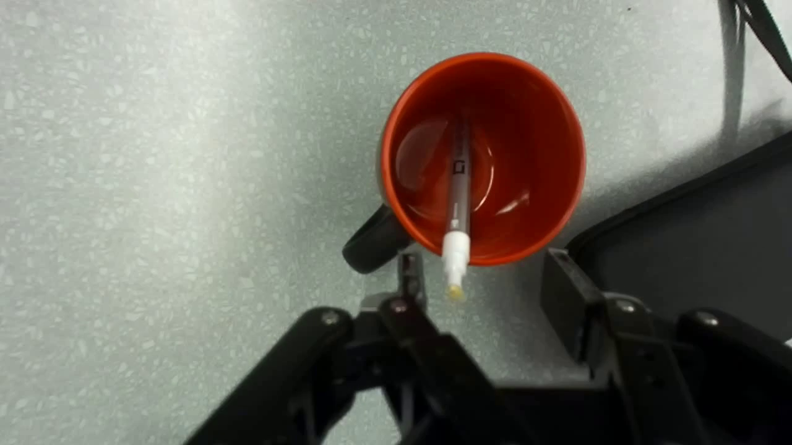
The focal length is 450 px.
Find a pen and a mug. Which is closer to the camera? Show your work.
Pen: at (458, 198), depth ≈ 19.9 cm
Mug: at (526, 167), depth ≈ 23.4 cm
Depths: 19.9 < 23.4
Answer: pen
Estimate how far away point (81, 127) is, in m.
0.245
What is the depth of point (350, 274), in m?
0.270
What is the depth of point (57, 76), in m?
0.242
